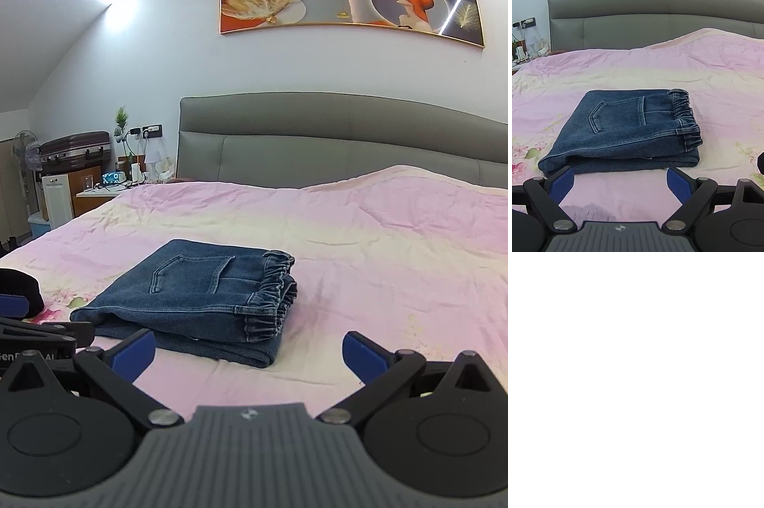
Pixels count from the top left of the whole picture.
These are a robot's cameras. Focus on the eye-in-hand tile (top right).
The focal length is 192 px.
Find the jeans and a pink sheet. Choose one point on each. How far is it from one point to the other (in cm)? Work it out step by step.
Jeans: at (623, 132), depth ≈ 36.1 cm
Pink sheet: at (721, 86), depth ≈ 62.2 cm
Offset in the image plane ≈ 39.8 cm
Depth offset = 62.2 - 36.1 = 26.1 cm
Total distance = sqrt(offset in the image plane^2 + depth offset^2) = sqrt(39.8^2 + 26.1^2) = 47.6 cm
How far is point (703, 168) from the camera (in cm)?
33.2
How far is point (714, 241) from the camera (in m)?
0.048
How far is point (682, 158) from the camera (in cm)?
34.3
